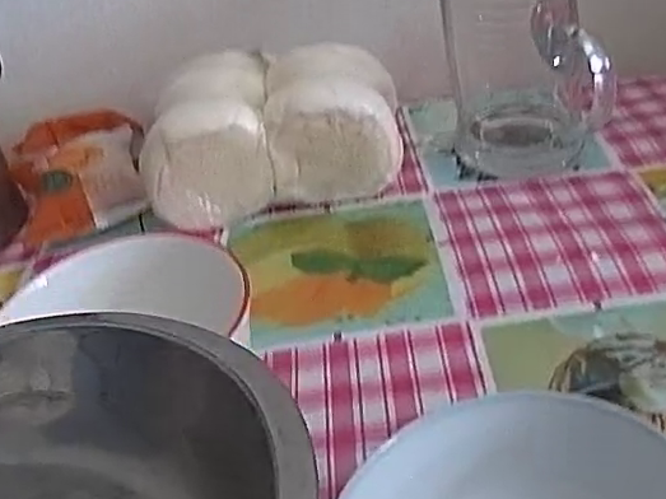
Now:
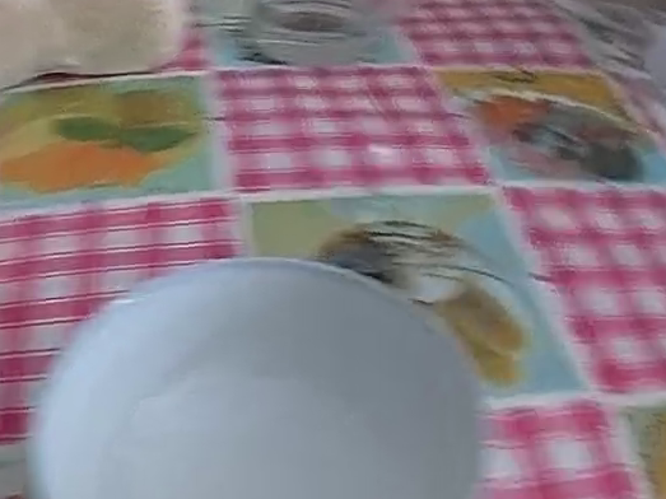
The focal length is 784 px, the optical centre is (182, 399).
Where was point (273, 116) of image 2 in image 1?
[495, 236]
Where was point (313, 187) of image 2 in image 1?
[542, 306]
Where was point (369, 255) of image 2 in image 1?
[601, 370]
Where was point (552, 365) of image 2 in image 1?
out of view
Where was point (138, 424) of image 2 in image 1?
out of view
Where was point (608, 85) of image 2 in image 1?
out of view
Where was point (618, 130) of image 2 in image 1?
out of view
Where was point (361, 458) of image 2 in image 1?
out of view
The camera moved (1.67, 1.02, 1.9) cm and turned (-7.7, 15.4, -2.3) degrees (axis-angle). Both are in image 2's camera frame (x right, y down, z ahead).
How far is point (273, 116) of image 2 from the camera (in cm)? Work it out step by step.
Match in image 1: (495, 236)
Lens distortion: too large to triangulate
Depth by eye ≈ 36.8 cm
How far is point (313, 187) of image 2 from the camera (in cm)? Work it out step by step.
Match in image 1: (542, 306)
Lens distortion: too large to triangulate
Depth by eye ≈ 33.1 cm
